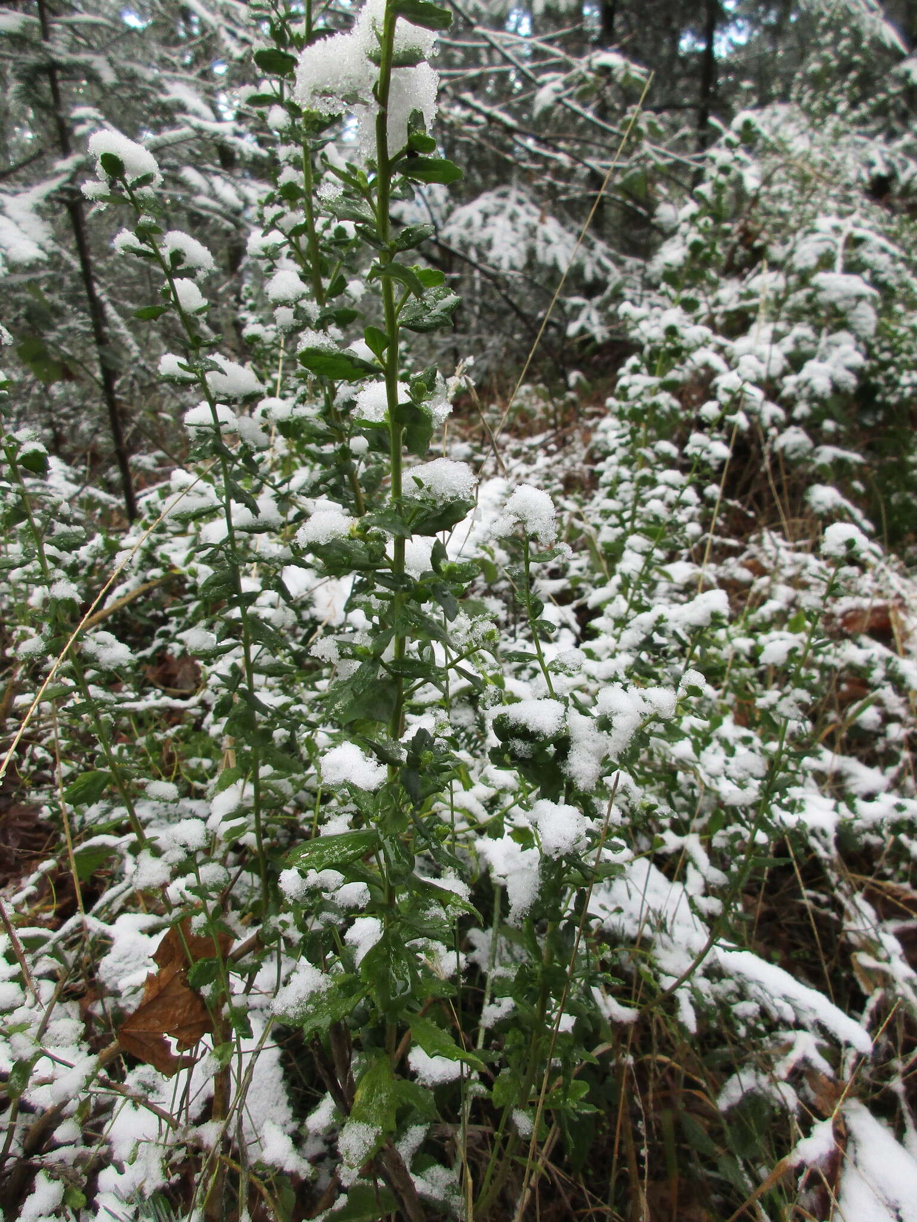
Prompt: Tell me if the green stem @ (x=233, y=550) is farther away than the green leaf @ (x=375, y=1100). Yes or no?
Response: Yes

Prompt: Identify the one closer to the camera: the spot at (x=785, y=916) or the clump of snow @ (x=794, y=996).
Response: The clump of snow @ (x=794, y=996)

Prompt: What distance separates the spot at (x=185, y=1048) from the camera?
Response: 50.7cm

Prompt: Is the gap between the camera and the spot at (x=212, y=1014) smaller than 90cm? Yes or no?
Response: Yes

